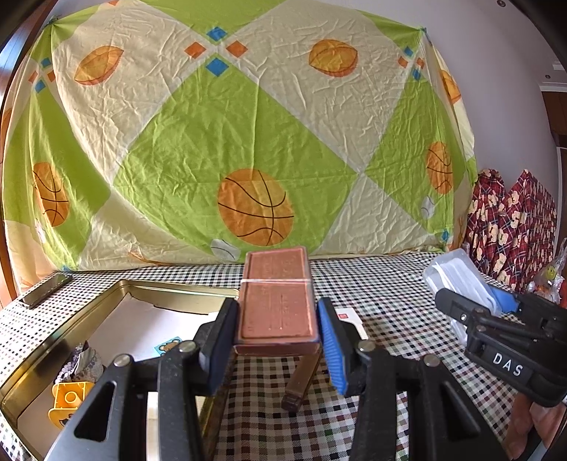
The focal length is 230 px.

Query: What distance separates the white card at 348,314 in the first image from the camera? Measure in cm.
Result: 26.5 cm
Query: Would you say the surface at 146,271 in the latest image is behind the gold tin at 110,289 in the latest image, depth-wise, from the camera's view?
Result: yep
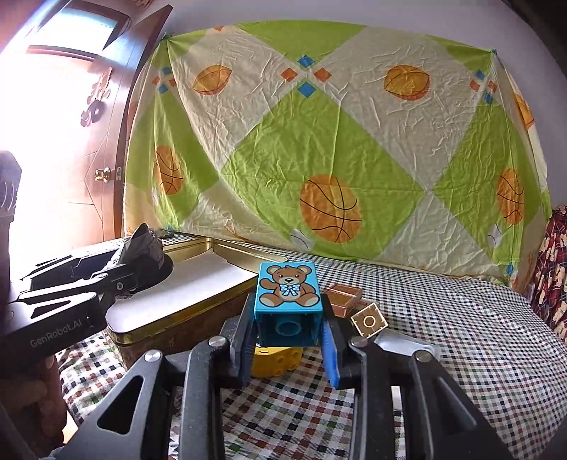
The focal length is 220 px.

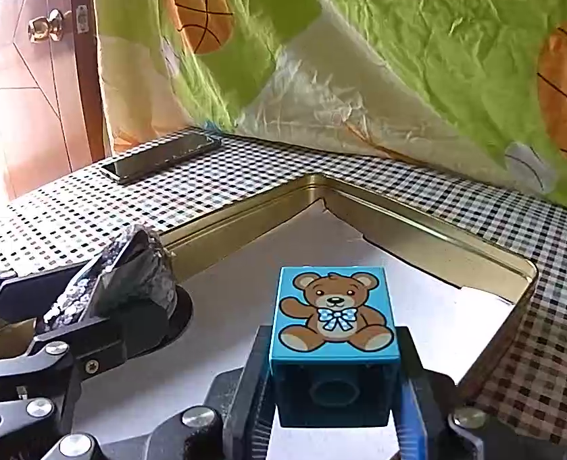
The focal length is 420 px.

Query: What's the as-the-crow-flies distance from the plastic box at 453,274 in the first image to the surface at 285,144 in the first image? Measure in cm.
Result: 37.6 cm
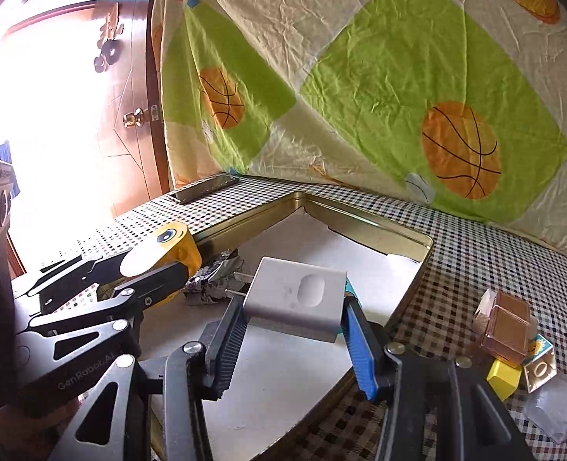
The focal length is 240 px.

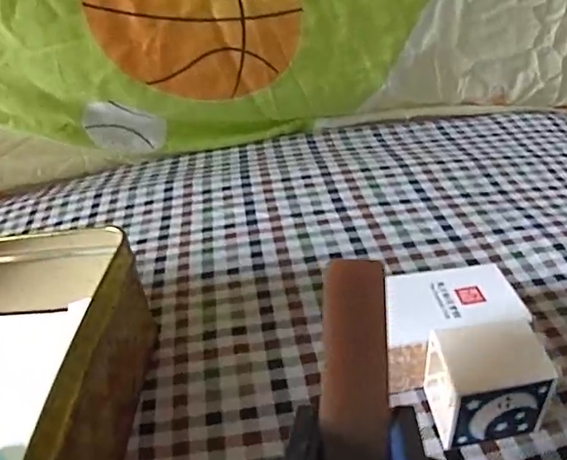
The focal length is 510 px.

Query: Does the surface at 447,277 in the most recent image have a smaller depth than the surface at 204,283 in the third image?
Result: yep
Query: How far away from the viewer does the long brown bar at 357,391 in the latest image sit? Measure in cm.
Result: 11.2 cm
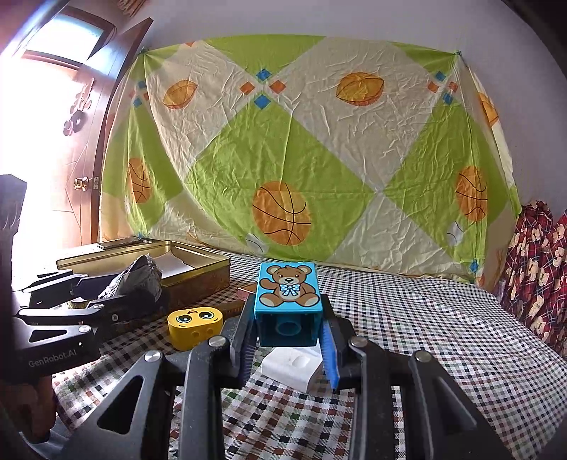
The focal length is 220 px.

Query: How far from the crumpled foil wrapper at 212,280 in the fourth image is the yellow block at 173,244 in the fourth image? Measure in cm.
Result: 6.0 cm
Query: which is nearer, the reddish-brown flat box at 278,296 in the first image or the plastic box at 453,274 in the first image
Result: the reddish-brown flat box
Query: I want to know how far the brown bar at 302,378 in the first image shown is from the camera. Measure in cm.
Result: 16.6 cm
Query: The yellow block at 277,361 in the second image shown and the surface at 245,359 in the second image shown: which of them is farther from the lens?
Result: the yellow block at 277,361 in the second image shown
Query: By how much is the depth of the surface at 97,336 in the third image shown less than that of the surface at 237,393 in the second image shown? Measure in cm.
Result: 2.2 cm
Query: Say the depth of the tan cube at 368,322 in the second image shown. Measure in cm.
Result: 21.4 cm
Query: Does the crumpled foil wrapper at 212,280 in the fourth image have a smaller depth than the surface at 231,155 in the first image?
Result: yep
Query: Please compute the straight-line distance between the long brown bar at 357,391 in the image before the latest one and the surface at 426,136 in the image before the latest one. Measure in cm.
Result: 32.7 cm
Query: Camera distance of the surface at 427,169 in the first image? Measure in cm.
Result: 52.9 cm
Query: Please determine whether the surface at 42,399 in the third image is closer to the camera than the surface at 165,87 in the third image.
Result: yep
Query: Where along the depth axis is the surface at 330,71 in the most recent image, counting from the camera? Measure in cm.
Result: 45.8 cm
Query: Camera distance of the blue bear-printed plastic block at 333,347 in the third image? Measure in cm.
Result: 9.5 cm
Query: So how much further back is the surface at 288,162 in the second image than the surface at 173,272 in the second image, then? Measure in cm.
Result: 16.0 cm
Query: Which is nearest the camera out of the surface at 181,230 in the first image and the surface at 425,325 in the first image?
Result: the surface at 425,325 in the first image
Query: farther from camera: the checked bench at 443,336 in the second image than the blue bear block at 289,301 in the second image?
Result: yep
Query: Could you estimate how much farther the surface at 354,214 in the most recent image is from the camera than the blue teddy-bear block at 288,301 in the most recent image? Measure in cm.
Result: 41.3 cm
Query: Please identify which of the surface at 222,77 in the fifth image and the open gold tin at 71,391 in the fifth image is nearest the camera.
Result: the open gold tin at 71,391 in the fifth image
